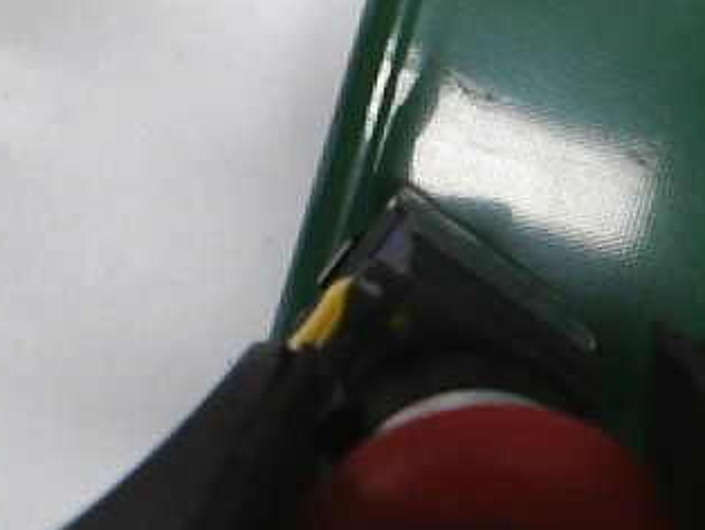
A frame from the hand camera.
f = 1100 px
**Nearer to camera: the point at 636,450, or the point at 394,207? Use a full sentence.**
In the comparison between the point at 636,450 and the point at 394,207, the closer to the camera is the point at 394,207.

**What depth does the camera see the point at 169,194 at, in cm? Use a full sentence.**
The camera is separated from the point at 169,194 by 26.5 cm.

**Is the point at 625,457 at less than 20 cm from the camera? (yes/no)**
Yes

**How far from the point at 169,194 is the point at 636,450, in cm? Use a full sentence.**
A string stretched from the point at 636,450 to the point at 169,194 would measure 12.5 cm.

**distance from the point at 625,457 to the point at 346,418, in cm? Use a full sentence.**
The straight-line distance between the point at 625,457 and the point at 346,418 is 3.7 cm.

**Need depth of the point at 174,504 from the camera. Use cm. Use a full sentence.**
In this image, the depth of the point at 174,504 is roughly 8.9 cm.

**what's the real distance the point at 394,207 to the point at 306,450
Use cm. Use a full sentence.**
In the real scene, the point at 394,207 and the point at 306,450 are separated by 4.1 cm, point to point.

**How far does the camera sit from the point at 306,450, in cm? Use a full sentence.**
The image puts the point at 306,450 at a depth of 12.1 cm.

